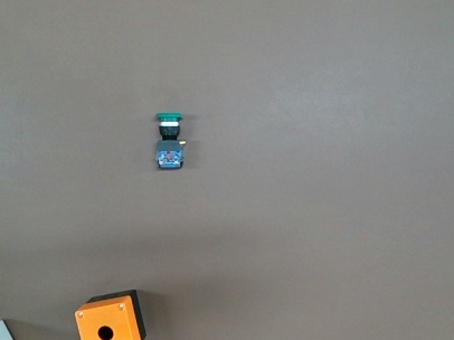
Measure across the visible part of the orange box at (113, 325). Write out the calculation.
Physical size ~ 8.7 cm
Opposite edges: (79, 333), (142, 320)
Size in pixels = sqrt((142 - 79)**2 + (333 - 320)**2) = 64 px
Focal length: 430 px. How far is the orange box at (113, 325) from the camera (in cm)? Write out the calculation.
Depth = focal length * physical size / size in pixels = 430 * 8.7 / 64 = 58.5 cm
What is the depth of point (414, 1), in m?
0.620
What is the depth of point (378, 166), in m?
0.643
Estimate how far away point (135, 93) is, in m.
0.633
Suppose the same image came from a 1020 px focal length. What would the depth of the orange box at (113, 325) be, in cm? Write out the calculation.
Depth = focal length * physical size / size in pixels = 1020 * 8.7 / 64 = 138.7 cm
